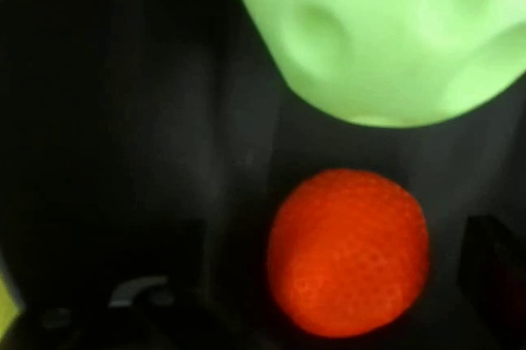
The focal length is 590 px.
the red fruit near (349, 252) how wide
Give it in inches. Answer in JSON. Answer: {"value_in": 1.6}
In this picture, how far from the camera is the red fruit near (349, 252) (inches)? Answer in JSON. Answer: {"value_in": 5.6}
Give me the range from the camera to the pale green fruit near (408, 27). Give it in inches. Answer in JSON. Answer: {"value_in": 3.8}
